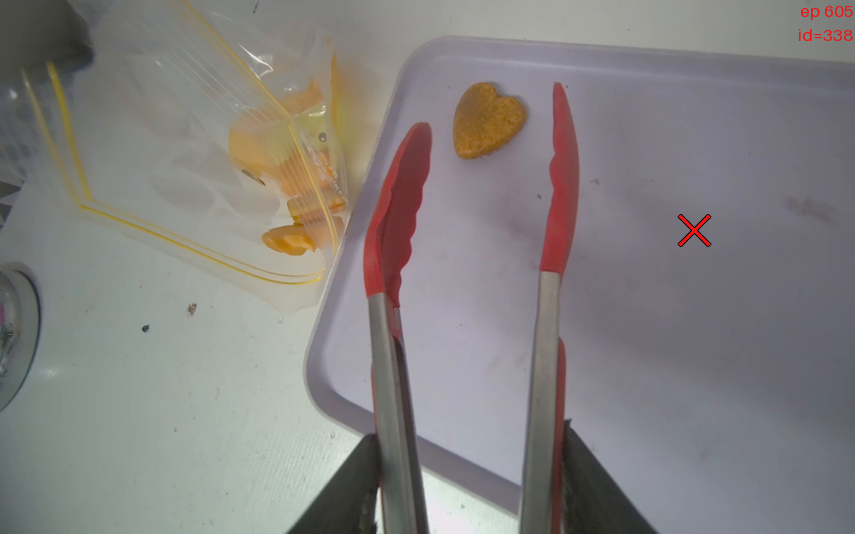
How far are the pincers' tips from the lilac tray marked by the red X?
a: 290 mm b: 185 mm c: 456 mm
b
